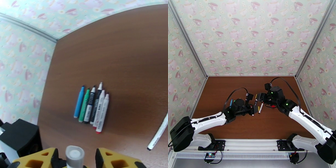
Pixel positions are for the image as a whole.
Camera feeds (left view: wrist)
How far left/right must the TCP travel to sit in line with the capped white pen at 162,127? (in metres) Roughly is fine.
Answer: right: 0.19 metres
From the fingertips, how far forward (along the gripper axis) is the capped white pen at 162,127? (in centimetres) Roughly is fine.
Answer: approximately 9 centimetres
